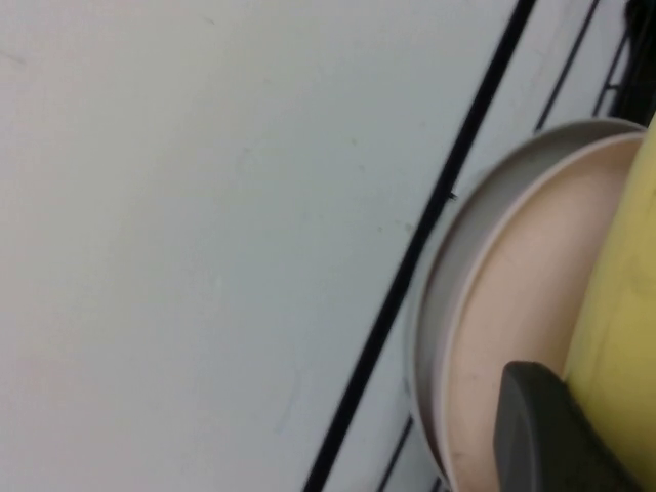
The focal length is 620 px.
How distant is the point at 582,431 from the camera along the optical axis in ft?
0.284

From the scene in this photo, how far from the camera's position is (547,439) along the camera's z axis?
3.32 inches

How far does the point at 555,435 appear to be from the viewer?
0.085 meters

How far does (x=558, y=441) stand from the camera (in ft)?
0.275

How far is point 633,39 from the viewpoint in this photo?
1.460 ft

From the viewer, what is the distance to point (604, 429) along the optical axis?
0.331 ft

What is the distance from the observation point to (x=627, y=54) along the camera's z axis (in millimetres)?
444

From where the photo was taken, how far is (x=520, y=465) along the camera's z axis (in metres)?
0.096
